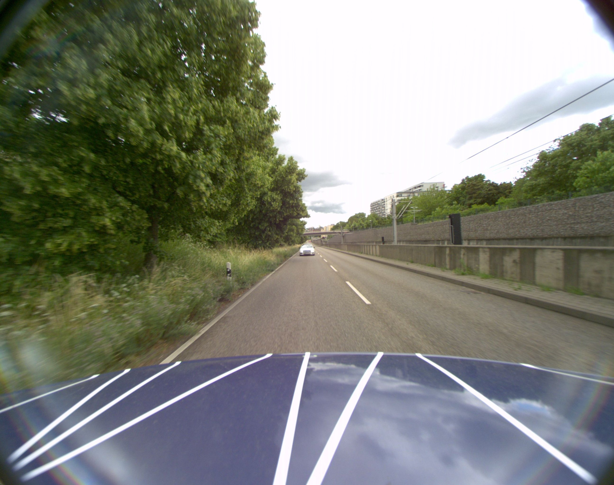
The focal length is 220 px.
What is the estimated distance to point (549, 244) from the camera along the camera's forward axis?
43.1ft

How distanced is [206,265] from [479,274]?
10637 mm

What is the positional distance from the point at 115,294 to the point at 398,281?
877cm

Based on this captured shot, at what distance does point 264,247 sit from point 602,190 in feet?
88.4

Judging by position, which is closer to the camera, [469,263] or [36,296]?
[36,296]

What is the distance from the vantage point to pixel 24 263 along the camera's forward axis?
11.5 ft

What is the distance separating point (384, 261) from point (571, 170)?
24.6 m

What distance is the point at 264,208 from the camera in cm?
1854

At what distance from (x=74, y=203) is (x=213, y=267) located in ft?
18.9

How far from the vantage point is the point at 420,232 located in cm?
2952

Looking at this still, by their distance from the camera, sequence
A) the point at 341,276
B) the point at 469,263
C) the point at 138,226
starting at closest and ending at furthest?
the point at 138,226 → the point at 469,263 → the point at 341,276

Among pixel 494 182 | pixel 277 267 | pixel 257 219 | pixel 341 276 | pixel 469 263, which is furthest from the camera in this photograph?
pixel 494 182

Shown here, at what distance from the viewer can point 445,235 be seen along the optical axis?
949 inches

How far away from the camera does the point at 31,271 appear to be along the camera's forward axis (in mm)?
3709

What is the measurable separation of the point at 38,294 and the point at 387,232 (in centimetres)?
4330

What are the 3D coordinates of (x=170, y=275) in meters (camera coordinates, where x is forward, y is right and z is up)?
(6.09, -3.89, -0.85)

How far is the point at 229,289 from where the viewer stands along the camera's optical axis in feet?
18.8

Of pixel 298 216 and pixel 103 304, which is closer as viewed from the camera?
pixel 103 304

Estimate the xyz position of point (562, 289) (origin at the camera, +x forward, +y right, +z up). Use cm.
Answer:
(494, 584, -101)

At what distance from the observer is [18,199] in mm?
3653

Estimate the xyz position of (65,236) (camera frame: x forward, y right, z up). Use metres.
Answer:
(3.99, -4.48, 0.16)

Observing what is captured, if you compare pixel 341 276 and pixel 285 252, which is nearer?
pixel 341 276

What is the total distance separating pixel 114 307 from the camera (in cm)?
403
